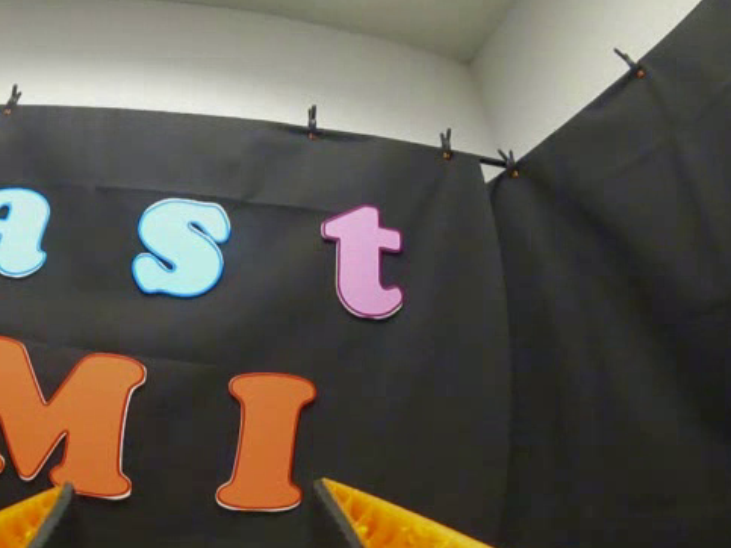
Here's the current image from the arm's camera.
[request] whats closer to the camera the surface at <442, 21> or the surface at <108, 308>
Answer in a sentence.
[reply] Pretty sure it's the surface at <108, 308>.
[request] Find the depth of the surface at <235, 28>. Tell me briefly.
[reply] 6.2 feet from the camera.
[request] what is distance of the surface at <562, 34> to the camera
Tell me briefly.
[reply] Looks like 5.6 feet.
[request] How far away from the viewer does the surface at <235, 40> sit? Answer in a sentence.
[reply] The camera is 6.1 feet from the surface at <235, 40>.
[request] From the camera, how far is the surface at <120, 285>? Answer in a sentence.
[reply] Its depth is about 2.4 feet.
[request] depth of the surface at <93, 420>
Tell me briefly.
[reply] Depth: 2.1 feet.
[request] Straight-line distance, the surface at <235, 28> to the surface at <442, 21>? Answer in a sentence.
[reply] The distance is about 3.4 feet.
